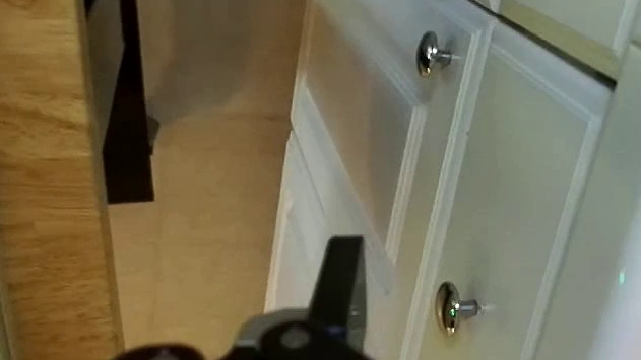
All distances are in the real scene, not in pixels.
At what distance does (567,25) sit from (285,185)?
2.424 ft

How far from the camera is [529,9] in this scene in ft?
1.215

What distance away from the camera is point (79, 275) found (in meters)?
0.446

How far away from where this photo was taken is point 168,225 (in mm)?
1239

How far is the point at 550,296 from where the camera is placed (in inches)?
12.65

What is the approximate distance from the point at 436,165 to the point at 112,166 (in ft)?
2.150

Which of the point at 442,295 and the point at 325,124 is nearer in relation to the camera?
the point at 442,295

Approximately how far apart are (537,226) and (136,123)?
2.495 feet

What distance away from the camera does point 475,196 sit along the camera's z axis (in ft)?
1.373

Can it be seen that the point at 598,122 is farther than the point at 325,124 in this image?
No

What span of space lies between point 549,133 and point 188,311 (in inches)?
41.31

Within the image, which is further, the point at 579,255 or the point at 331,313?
the point at 579,255

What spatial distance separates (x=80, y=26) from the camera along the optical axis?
0.402 m

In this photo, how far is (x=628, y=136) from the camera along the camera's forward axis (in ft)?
0.873

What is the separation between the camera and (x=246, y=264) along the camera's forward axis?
4.245 ft

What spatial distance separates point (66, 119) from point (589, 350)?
0.284 meters

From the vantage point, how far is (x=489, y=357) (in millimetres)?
384

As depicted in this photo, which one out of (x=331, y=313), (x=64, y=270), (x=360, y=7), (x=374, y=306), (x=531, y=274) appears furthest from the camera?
(x=360, y=7)

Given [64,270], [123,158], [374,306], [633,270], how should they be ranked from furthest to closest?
[123,158] > [374,306] > [64,270] > [633,270]

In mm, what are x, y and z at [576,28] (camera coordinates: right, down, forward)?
(115, -69, 323)

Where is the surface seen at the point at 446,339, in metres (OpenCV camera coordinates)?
(0.077, 0.097, 0.449)

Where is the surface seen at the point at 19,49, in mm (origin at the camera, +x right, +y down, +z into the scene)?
(-145, -64, 389)

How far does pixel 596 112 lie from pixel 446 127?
0.570 feet
